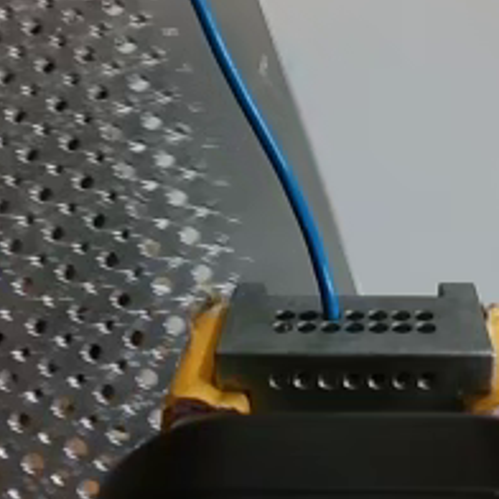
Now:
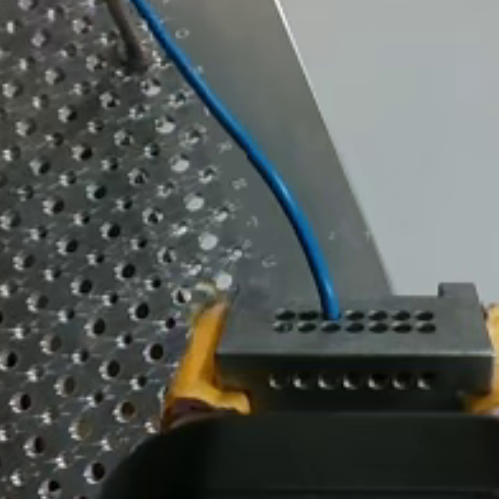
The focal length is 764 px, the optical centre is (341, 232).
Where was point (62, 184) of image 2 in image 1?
[2, 19]
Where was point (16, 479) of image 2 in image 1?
out of view
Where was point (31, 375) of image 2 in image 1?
out of view
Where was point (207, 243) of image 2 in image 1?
[139, 86]
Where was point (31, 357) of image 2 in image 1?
out of view
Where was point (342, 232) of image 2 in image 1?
[267, 86]
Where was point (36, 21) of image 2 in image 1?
out of view
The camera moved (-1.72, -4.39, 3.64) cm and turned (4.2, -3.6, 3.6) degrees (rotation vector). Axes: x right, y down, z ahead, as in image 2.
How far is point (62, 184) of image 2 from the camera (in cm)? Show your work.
Same point in image 1: (2, 19)
Lens distortion: small
With the camera's turn undone = (2, 19) rotated by (-4.2, 3.6, -3.6) degrees = (53, 102)
Shift in y = 102 - 184 = -82 px
Pixels from centre = 102 - 232 = -130 px
Depth = (focal length * move down - pixels from centre * move ahead) / shift = (764 * (-4.39) - (-130) * 3.64) / (-82) = (-3353.96 - (-473.2)) / (-82) = -2880.76 / (-82) = 35.1 cm
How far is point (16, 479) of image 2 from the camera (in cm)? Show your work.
Same point in image 1: out of view, so can't triangulate
Depth by eye ≈ 33.2 cm
